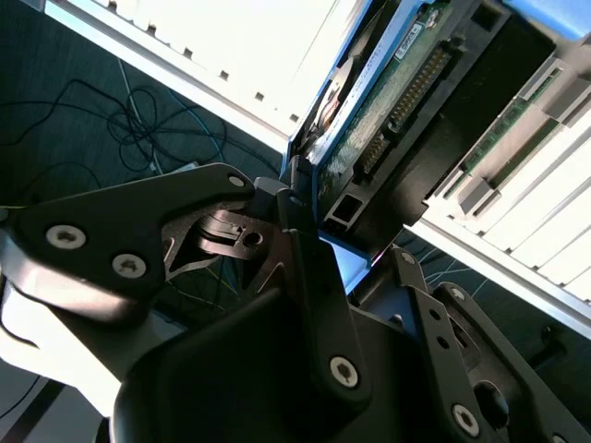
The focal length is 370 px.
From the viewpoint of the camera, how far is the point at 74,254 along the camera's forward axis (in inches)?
2.59

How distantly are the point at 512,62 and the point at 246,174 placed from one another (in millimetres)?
1245

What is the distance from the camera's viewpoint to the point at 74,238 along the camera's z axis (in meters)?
0.069

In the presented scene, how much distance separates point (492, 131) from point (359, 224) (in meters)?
0.270

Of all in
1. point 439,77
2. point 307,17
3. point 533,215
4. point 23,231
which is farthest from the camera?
point 533,215

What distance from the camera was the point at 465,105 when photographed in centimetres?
10.3

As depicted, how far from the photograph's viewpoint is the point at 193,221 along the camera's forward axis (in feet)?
0.320

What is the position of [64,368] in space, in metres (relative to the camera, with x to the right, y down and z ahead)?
(-0.046, 0.029, 0.072)

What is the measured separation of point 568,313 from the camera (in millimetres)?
437

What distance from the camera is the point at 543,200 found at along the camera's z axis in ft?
1.215

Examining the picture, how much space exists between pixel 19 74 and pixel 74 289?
5.075ft

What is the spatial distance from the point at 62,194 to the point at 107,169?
0.814 feet

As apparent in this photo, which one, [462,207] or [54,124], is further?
[54,124]

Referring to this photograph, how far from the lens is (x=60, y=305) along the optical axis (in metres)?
0.065

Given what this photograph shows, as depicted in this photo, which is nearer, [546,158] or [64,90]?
[546,158]

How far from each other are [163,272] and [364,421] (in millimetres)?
48

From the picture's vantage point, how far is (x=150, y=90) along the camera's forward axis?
3.949ft

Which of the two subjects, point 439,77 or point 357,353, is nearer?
point 357,353

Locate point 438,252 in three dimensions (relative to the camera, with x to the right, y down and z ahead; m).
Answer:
(0.541, 0.122, 1.373)

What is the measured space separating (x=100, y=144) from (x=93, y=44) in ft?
1.101

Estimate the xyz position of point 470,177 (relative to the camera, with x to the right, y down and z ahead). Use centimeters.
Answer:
(17.3, -4.2, 35.8)

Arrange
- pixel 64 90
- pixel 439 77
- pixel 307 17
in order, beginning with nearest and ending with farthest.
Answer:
pixel 439 77 < pixel 307 17 < pixel 64 90

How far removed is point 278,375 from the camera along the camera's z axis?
0.220 ft
